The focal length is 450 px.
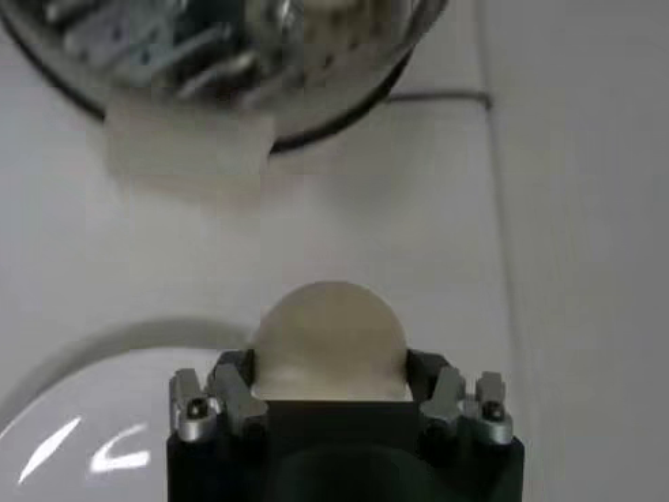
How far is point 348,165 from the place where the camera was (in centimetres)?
49.4

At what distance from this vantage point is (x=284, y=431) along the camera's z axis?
14.7 cm

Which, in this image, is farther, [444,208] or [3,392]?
[444,208]

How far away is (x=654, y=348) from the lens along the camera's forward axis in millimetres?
562

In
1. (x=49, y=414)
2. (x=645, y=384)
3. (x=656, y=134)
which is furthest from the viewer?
(x=656, y=134)

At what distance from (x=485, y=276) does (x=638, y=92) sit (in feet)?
1.210

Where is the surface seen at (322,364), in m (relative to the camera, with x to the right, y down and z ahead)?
(-0.006, 0.054, 0.211)

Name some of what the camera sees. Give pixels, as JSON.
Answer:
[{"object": "steamer", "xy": [209, 41]}]

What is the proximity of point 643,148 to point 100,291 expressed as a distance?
69.0 centimetres

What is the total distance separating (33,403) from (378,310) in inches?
12.40

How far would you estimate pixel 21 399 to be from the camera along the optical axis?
0.371 meters

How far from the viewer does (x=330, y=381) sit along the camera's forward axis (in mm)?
208

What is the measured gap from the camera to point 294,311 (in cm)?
23.2

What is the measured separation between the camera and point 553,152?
0.573m

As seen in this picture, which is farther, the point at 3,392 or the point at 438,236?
the point at 438,236

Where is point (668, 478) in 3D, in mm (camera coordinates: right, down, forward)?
(384, 262, 533)

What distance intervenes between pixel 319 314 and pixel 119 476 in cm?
28.5

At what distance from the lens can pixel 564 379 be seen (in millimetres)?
519
